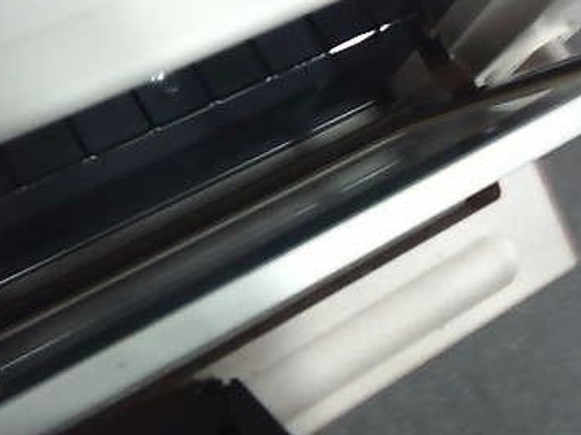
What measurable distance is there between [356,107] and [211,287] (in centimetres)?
22.8

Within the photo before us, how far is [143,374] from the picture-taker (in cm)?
8.9

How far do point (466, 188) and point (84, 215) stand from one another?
7.73 inches

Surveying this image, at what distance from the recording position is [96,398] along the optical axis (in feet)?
0.284

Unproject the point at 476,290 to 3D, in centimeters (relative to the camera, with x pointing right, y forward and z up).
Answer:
(7.7, 31.4, -3.1)

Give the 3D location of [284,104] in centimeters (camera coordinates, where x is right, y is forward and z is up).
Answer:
(-0.3, 30.8, 4.7)

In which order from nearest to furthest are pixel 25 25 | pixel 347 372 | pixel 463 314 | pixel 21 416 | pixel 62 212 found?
pixel 21 416, pixel 25 25, pixel 62 212, pixel 347 372, pixel 463 314

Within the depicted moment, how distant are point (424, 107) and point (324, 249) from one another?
0.688 ft

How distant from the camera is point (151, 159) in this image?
0.286 metres

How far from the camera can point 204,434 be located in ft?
0.342

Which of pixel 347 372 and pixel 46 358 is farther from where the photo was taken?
pixel 347 372

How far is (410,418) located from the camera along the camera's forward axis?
0.317m

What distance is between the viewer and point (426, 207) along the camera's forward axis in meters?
0.104

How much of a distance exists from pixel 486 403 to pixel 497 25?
0.164 metres

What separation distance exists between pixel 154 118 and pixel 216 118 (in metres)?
0.025

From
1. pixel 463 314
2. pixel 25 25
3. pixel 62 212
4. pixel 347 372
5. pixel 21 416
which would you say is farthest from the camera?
pixel 463 314

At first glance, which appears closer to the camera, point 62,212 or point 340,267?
point 340,267

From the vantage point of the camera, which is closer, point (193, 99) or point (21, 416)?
point (21, 416)

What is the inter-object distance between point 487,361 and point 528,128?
0.243m

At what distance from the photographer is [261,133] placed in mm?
301

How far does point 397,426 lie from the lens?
0.314m

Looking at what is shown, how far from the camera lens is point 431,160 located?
108mm

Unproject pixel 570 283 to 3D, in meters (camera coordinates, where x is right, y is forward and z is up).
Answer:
(0.130, 0.358, -0.032)
